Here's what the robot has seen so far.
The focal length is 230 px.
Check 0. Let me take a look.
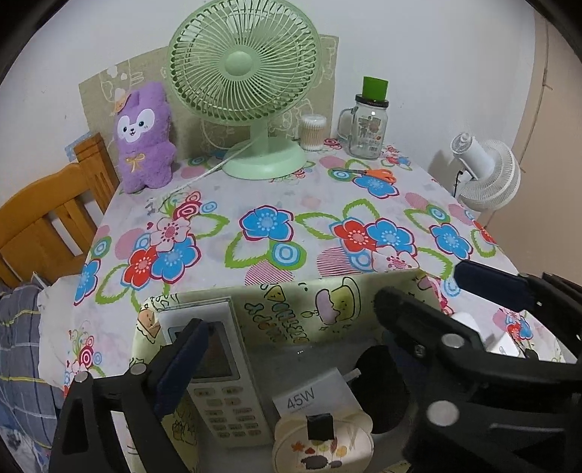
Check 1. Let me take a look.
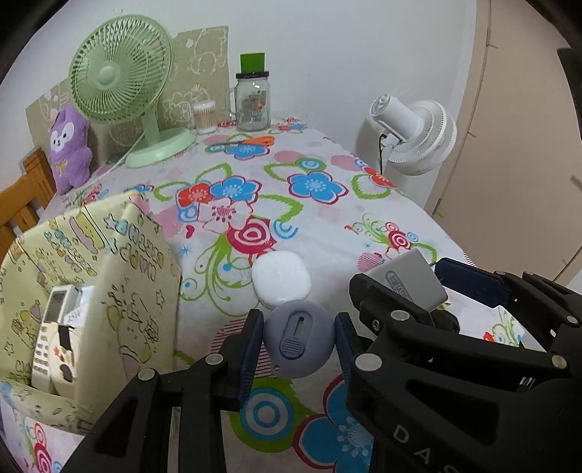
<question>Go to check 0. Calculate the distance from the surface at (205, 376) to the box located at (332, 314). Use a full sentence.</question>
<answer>As the crow flies, the surface at (205, 376) to the box located at (332, 314) is 0.093 meters.</answer>
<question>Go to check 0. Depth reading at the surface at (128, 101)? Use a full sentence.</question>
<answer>The camera sees the surface at (128, 101) at a depth of 0.320 meters.</answer>
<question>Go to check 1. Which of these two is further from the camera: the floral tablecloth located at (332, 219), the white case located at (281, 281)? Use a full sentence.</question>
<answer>As for the floral tablecloth located at (332, 219) and the white case located at (281, 281), the farther away is the floral tablecloth.</answer>
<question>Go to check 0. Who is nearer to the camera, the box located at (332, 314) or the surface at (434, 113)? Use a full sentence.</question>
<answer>Weighing the box located at (332, 314) against the surface at (434, 113) for camera distance, the nearer is the box located at (332, 314).</answer>
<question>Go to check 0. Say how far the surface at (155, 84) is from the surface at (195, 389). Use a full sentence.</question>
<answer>Measured point to point, the surface at (155, 84) and the surface at (195, 389) are 0.517 meters apart.</answer>
